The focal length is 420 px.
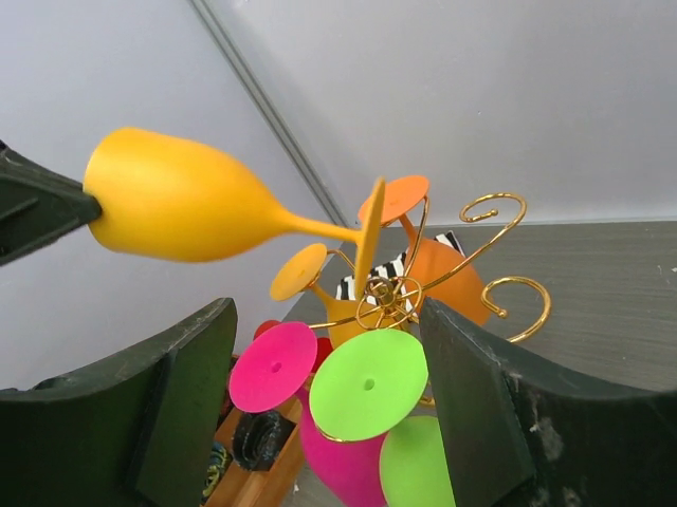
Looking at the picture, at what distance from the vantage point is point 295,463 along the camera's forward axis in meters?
0.635

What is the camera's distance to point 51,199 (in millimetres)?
235

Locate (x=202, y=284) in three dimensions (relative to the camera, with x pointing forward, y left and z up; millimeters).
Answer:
(908, 285, -58)

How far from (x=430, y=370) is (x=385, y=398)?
98 mm

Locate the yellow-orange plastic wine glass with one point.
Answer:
(180, 198)

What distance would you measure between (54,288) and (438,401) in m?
0.795

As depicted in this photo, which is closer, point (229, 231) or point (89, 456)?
point (89, 456)

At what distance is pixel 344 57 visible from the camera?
792 millimetres

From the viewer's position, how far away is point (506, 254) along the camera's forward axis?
2.504ft

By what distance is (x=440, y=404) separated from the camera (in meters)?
0.122

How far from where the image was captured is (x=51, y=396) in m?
0.060

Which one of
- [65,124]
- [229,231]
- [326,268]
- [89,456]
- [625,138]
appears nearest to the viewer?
[89,456]

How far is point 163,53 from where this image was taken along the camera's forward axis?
83.3 centimetres

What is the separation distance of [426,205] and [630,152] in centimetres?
46.4

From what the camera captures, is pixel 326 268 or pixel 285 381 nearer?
pixel 285 381

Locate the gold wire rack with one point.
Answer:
[384, 306]

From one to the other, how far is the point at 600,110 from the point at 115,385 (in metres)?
0.730

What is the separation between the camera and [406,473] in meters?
0.262

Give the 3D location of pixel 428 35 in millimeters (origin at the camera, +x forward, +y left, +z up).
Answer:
(672, -157, 364)
